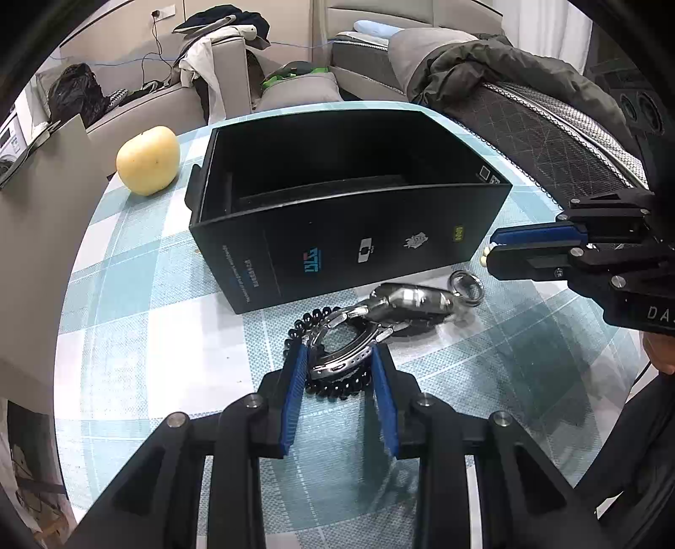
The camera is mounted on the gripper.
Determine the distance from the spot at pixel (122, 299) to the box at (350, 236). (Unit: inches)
approximately 7.0 inches
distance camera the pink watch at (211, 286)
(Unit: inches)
not in the image
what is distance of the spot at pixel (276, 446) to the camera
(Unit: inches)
approximately 2.5 inches
